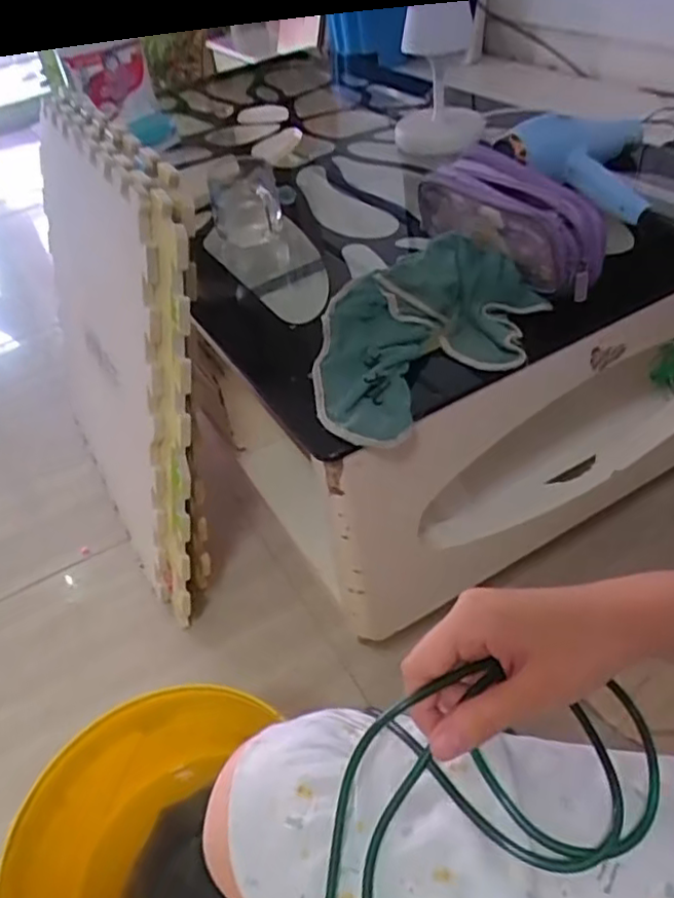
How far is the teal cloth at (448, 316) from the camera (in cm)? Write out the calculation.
Opposite edges: (325, 429), (543, 297)
Actual span ≈ 24.0 cm
Span in the image = sqrt((543 - 325)^2 + (429 - 297)^2) = 255 px
Focal length ≈ 680 px
Distance = focal length * actual span / span in the image = 680 * 24.0 / 255 = 64.0 cm
